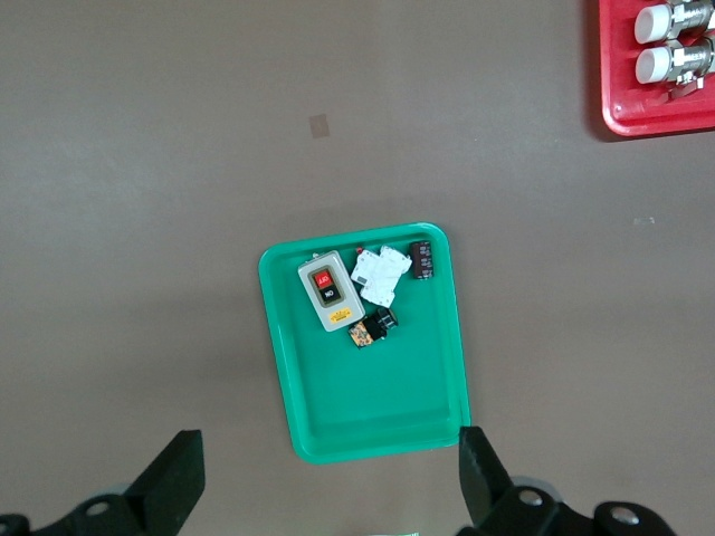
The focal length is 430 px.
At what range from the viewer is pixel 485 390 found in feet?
2.139

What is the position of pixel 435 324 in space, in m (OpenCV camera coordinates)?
(0.108, 0.075, 0.633)

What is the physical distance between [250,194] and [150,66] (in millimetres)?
216

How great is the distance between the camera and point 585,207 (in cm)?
60.9

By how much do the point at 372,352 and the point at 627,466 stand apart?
0.441 metres

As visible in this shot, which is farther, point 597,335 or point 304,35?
point 597,335

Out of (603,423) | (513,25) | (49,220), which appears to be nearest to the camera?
(513,25)

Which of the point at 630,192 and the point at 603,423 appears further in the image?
the point at 603,423

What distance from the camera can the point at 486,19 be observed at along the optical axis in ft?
1.871

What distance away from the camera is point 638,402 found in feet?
2.146

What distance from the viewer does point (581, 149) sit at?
59.6cm

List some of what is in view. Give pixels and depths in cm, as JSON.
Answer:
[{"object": "green tray", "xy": [436, 381], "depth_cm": 64.7}]

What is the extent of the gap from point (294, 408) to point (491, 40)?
579 millimetres

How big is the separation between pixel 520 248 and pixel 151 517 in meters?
0.587

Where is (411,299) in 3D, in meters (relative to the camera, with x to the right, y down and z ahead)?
(0.073, 0.039, 0.626)

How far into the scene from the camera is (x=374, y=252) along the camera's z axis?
606 mm

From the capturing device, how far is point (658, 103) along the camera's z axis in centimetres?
58.7

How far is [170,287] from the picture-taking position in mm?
630
